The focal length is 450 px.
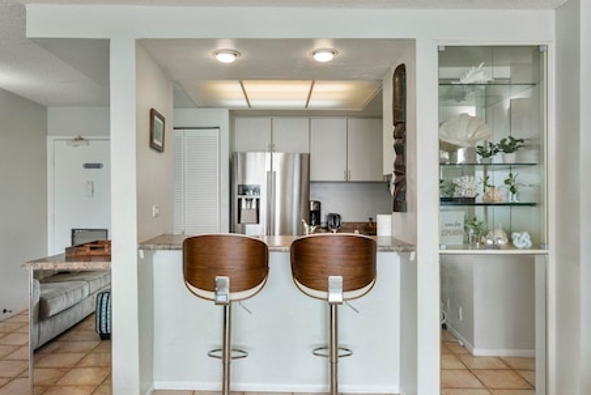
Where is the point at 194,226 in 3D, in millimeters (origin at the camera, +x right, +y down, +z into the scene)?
(-1104, 322, 4788)

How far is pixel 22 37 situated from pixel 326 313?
2.67m

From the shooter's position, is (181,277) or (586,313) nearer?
(586,313)

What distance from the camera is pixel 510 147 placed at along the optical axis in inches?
104

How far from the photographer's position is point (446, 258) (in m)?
2.54

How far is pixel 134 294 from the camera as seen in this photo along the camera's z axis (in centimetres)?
245

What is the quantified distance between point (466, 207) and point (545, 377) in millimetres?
1050

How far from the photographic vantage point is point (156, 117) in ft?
9.30

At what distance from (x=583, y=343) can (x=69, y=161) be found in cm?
504

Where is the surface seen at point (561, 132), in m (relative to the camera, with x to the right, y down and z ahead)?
(1.43, -0.35, 2.46)

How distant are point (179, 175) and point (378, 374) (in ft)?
9.75

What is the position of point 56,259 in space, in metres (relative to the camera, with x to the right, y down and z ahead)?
(-1.36, 0.35, 2.47)

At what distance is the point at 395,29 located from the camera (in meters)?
2.51

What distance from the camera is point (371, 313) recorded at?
2783mm

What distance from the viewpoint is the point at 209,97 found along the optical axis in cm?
430

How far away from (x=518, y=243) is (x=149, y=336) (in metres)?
2.24

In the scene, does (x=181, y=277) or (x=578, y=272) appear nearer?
(x=578, y=272)

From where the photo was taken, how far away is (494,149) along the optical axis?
2.64 m

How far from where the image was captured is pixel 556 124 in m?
2.50

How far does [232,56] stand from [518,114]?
173 cm
